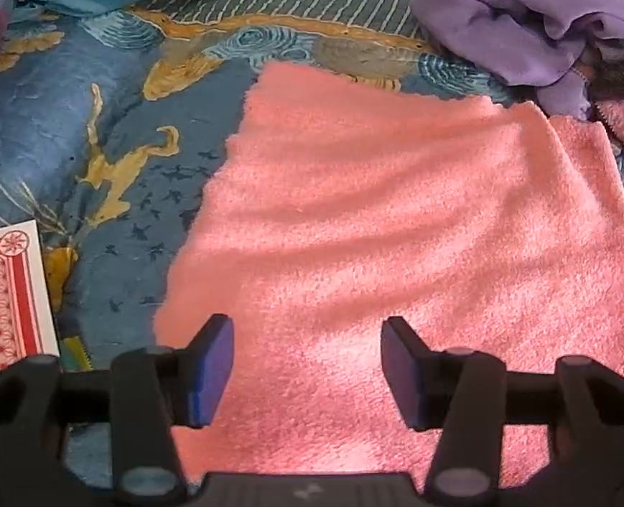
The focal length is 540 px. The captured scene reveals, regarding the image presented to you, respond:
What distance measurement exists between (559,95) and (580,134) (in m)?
0.060

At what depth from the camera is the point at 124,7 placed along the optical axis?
1.561 ft

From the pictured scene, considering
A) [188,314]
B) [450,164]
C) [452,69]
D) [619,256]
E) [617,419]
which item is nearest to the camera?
[617,419]

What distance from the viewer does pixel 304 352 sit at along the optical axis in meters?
0.244

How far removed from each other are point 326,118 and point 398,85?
96mm

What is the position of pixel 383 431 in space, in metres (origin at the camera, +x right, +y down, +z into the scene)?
(0.032, 0.080, 0.228)

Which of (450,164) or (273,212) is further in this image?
(450,164)

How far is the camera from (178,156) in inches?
13.96

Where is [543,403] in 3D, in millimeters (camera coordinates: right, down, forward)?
(43, 29, 91)

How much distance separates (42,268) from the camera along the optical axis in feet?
0.853

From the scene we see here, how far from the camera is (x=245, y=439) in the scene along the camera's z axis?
22.1cm

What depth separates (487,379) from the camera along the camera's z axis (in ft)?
0.294

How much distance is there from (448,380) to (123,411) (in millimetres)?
62

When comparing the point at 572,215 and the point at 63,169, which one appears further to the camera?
the point at 63,169

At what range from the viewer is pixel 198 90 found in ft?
1.334

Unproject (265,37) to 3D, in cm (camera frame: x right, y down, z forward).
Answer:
(-4.2, -19.2, 44.8)

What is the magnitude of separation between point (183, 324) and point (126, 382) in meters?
0.166

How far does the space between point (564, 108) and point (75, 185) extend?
396 millimetres

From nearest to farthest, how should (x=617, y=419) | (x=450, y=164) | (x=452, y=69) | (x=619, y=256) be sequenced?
(x=617, y=419) → (x=619, y=256) → (x=450, y=164) → (x=452, y=69)

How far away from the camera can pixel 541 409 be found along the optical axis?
91mm

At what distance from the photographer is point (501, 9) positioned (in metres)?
0.400

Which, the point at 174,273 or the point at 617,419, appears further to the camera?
the point at 174,273

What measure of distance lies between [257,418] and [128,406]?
15.3 centimetres
